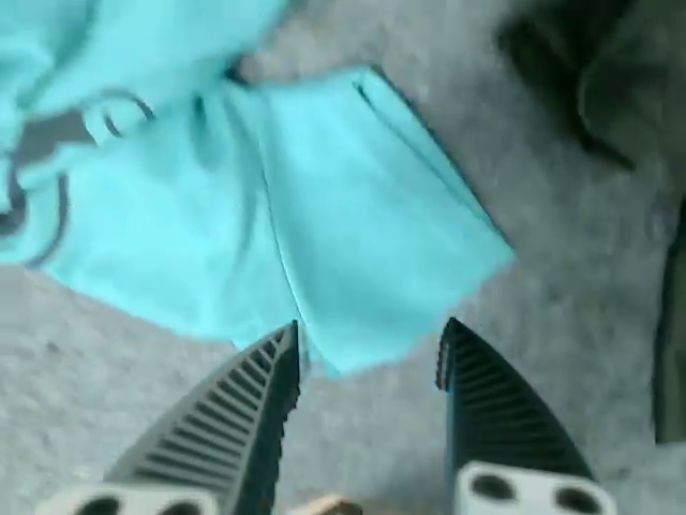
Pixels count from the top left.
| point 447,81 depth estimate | 8 in |
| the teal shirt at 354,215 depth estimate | 8 in |
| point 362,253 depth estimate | 8 in |
